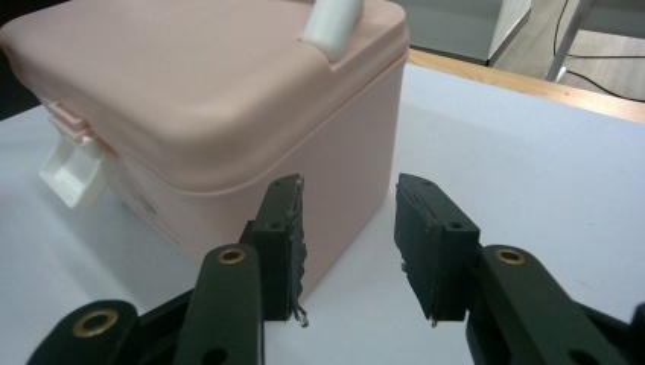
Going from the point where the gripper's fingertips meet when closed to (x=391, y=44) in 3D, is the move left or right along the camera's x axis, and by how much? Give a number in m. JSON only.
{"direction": "right", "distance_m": 0.026}

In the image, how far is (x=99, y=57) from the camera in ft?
0.49

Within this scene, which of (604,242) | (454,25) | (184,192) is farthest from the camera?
(454,25)

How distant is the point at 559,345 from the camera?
1.86 inches

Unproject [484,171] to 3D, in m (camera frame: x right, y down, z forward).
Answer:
(0.142, -0.010, 0.289)

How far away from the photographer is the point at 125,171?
0.17 metres

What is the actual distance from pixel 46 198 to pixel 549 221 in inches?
17.20

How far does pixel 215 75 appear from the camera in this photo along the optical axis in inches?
4.97

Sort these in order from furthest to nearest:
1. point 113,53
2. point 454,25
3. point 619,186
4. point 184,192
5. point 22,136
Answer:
point 454,25 > point 22,136 > point 619,186 > point 113,53 > point 184,192

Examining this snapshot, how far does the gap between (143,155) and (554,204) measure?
0.933 ft

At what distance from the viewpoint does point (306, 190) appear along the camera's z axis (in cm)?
15.7

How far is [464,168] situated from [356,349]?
18.3 cm

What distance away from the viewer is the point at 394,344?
19.6cm

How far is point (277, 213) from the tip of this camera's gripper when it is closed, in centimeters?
3.9

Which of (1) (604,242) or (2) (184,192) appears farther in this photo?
(1) (604,242)

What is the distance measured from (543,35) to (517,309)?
2.35m

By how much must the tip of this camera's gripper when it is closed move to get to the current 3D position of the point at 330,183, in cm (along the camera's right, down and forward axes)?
(-0.4, -0.6, 6.3)

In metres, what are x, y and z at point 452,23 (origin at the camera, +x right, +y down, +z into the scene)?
(0.626, -0.760, 1.574)

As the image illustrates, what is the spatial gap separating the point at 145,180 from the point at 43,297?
16.4 cm

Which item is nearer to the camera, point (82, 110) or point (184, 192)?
point (184, 192)

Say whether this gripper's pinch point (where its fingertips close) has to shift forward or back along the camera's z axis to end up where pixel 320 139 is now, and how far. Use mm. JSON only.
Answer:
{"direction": "forward", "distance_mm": 34}

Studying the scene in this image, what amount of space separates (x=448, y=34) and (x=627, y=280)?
1.67m

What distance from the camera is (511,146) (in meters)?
0.31

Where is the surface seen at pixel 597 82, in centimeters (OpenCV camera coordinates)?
(125.5, -45.2, 149.6)

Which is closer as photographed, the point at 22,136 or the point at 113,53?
the point at 113,53

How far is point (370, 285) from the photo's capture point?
224 mm

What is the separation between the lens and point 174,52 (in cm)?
14.4
